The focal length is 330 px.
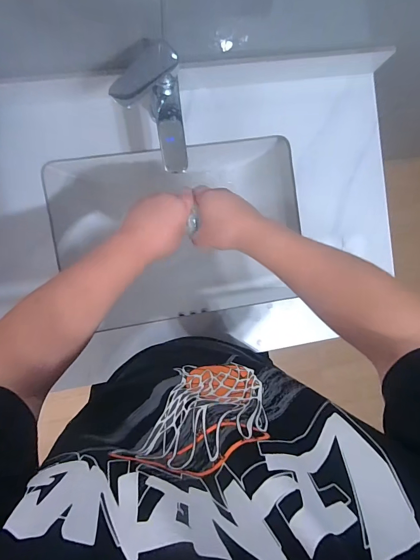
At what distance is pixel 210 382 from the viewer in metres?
0.353

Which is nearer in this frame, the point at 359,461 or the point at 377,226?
the point at 359,461

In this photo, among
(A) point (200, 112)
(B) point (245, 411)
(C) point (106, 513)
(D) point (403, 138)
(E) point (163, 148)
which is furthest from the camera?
(D) point (403, 138)

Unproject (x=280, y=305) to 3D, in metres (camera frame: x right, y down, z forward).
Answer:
(0.136, 0.049, 0.632)

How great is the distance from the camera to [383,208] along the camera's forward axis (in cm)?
62.6

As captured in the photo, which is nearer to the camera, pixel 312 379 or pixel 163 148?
pixel 163 148

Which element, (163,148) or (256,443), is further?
(163,148)

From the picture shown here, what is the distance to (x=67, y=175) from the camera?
0.625m

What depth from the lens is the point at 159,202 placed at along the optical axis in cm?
43.2

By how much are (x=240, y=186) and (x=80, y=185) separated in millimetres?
328

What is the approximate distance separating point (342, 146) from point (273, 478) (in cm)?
58.7

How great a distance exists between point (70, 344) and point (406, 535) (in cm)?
30.5

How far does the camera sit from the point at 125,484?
23.2cm

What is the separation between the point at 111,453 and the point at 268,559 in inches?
5.43

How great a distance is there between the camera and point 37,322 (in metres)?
0.319

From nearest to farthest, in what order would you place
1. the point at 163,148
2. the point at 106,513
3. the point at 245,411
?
the point at 106,513, the point at 245,411, the point at 163,148

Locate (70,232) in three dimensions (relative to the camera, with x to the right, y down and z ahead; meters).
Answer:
(-0.260, -0.089, 0.613)

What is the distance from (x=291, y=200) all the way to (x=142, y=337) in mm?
379

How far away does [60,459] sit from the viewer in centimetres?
26.0

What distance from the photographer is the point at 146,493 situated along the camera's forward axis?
0.731 feet

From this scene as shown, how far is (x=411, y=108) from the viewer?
201.9cm

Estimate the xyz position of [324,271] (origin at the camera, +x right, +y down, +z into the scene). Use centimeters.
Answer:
(12.8, -1.0, 37.0)

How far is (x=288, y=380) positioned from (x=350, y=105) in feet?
1.753
